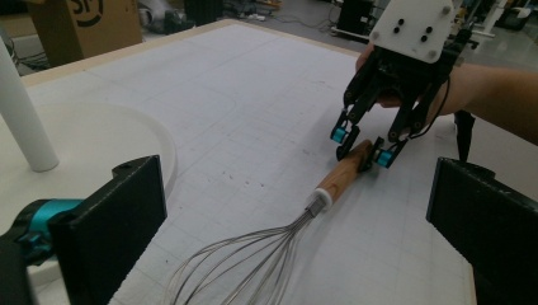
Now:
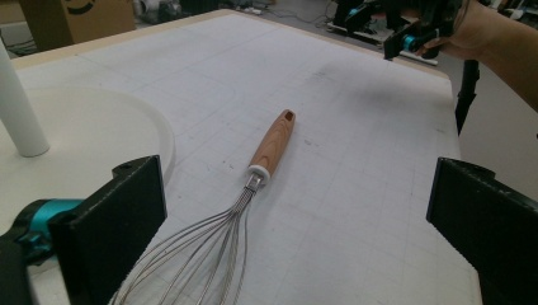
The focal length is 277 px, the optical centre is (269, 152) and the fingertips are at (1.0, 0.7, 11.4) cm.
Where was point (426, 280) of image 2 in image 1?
[420, 286]
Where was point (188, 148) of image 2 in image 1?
[189, 159]
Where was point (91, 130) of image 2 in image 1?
[98, 144]
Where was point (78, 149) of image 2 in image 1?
[85, 163]
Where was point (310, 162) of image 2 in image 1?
[308, 171]
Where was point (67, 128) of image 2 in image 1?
[75, 144]
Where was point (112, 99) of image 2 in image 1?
[117, 114]
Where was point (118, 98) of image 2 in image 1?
[123, 112]
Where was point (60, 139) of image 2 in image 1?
[68, 154]
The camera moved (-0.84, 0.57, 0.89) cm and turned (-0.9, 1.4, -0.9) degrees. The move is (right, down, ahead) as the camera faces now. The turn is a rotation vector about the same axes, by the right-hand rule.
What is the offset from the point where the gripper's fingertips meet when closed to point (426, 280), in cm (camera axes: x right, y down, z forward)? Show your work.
Same point in image 1: (420, 286)
Lens distortion: small
With the camera's turn undone = (420, 286) rotated by (0.9, -1.4, 0.9) degrees = (408, 281)
Shift in x = 408 - 426 = -18 px
Pixels from centre = 408 - 269 = 139 px
Depth = (focal length · move right - pixels from centre · move ahead) / shift = (277 · (-0.84) - 139 · 0.89) / (-18) = (-232.68 - 123.71) / (-18) = -356.39 / (-18) = 19.8 cm
Right of the camera ≈ 11.4 cm
Down from the camera ≈ 9.2 cm
From the fingertips = (right, down, depth) - fingertips = (11.4, 9.2, 19.8) - (1.0, 0.7, 11.4) = (10.4, 8.5, 8.4) cm
If I closed now, would that point be between the fingertips? no
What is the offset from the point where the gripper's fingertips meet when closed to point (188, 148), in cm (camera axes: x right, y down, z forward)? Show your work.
Same point in image 1: (189, 159)
Lens distortion: small
With the camera's turn undone = (189, 159) rotated by (0.9, -1.4, 0.9) degrees = (182, 153)
Shift in x = 182 - 188 = -6 px, too small to triangulate
Estimated depth ≈ 26.2 cm
Right of the camera = (x - centre x) · depth / focal length = (188 - 269) · 26.2 / 277 = -7.7 cm
Down from the camera = (y - centre y) · depth / focal length = (148 - 152) · 26.2 / 277 = -0.4 cm
From the fingertips = (right, down, depth) - fingertips = (-7.7, -0.4, 26.2) - (1.0, 0.7, 11.4) = (-8.7, -1.1, 14.8) cm
If I closed now, would that point be between the fingertips? no
